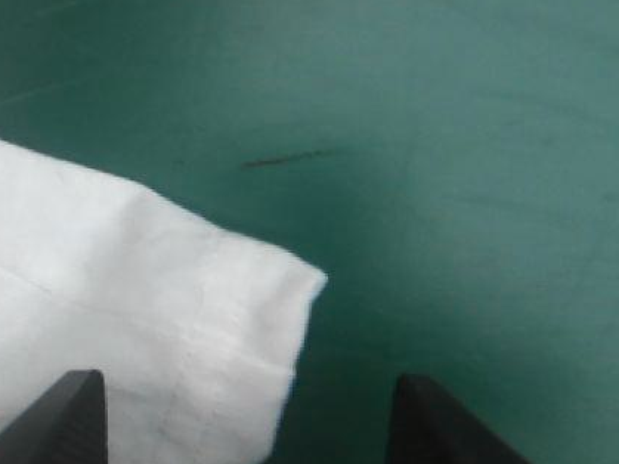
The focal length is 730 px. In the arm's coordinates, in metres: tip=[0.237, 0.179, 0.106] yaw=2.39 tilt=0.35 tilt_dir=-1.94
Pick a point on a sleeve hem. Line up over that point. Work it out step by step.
Sleeve hem: pixel (241, 342)
Spot straight below the gripper: (255, 403)
Gap right in the picture ~ -0.003 m
Gap up in the picture ~ 0.012 m
Picture right, in the arm's axes = (cos(yaw), sin(yaw)) = (cos(2.39), sin(2.39)) = (-0.731, 0.683)
Picture up, in the arm's axes = (-sin(yaw), cos(yaw)) = (-0.683, -0.731)
Move = gap right * picture right + gap up * picture up = -0.003 * (-0.731, 0.683) + 0.012 * (-0.683, -0.731) = (-0.006, -0.011) m
New position = tip + move = (0.237, 0.179) + (-0.006, -0.011) = (0.231, 0.168) m
Length of the move = sqrt((-0.006)**2 + (-0.011)**2) = 0.013 m
Lined up to begin with (within 0.02 m)? 0.013 < 0.02, so yes
